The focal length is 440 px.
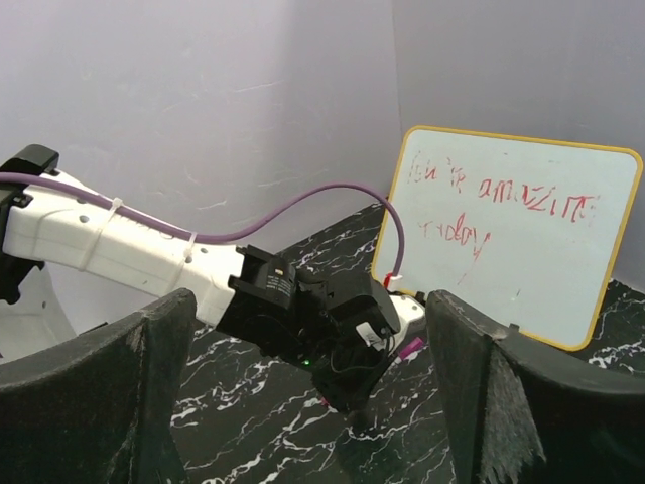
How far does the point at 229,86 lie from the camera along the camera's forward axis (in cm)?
76.4

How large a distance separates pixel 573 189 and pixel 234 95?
1.853ft

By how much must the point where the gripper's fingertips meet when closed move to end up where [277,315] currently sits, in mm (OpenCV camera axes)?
(-35, 46, 239)

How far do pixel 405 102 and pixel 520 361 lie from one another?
957mm

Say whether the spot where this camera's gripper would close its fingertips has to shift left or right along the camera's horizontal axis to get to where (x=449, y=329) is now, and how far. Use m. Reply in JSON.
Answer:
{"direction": "right", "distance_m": 0.040}

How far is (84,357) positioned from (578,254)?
63.4cm

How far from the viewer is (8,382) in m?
0.070

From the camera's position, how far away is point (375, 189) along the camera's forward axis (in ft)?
3.415

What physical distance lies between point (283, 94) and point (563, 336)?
2.032 ft

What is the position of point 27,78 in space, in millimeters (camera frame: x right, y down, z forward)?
(-409, -227, 612)

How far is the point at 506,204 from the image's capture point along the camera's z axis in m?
0.641

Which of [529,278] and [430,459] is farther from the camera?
[529,278]

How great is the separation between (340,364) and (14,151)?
566mm

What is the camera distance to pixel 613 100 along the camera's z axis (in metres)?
0.604

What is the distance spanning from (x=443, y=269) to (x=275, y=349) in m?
0.371

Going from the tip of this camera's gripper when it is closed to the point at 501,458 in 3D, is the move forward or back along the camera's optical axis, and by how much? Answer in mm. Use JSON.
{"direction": "back", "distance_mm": 63}

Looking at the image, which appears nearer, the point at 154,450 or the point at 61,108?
the point at 154,450

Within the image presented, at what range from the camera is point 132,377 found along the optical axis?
10.1 cm

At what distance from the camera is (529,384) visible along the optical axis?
0.242 feet

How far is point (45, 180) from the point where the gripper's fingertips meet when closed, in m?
0.295

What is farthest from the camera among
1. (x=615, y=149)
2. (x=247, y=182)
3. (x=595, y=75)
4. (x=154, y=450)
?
(x=247, y=182)

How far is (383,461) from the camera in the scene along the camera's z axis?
533 millimetres

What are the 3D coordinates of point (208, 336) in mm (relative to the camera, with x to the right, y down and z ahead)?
(-198, 163, 759)

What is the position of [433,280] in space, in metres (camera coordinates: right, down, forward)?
(0.180, 0.062, 0.700)

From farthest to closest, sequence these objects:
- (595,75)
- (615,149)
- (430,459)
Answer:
(595,75), (615,149), (430,459)

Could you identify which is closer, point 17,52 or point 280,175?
point 17,52

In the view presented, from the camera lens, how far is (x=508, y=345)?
0.298ft
